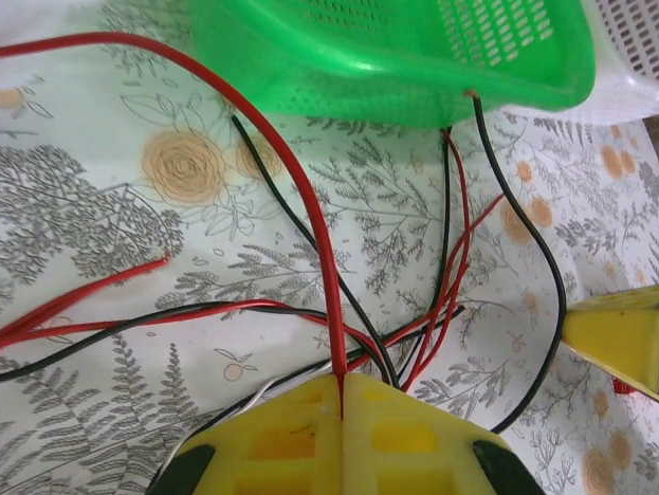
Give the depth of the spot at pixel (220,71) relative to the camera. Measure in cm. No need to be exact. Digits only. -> 20
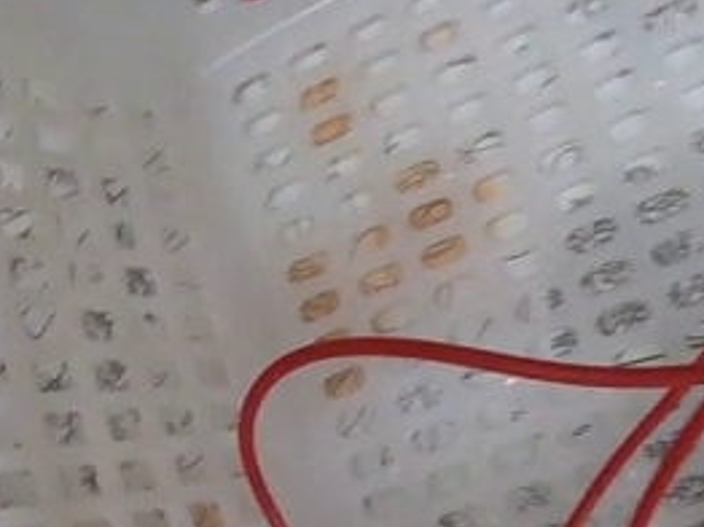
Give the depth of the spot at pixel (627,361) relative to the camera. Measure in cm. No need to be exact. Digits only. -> 21
